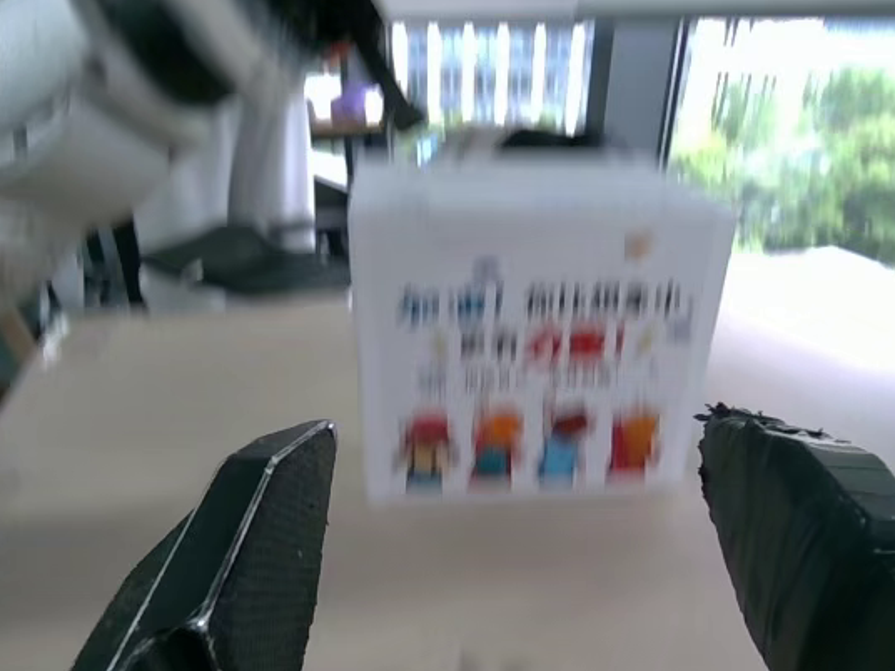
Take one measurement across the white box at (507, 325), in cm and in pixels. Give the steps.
True size ≈ 14.5 cm
Edge pixels: (358, 329), (713, 320)
Size in pixels = sqrt((713 - 358)^2 + (329 - 320)^2) = 355 px
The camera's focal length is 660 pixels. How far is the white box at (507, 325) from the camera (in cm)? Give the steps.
Distance from the camera = focal length * true size / size in pixels = 660 * 14.5 / 355 = 27.0 cm
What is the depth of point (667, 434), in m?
0.294
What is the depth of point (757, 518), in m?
0.085
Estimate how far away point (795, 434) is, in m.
0.080
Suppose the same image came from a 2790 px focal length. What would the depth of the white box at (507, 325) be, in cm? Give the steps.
Distance from the camera = focal length * true size / size in pixels = 2790 * 14.5 / 355 = 114.0 cm
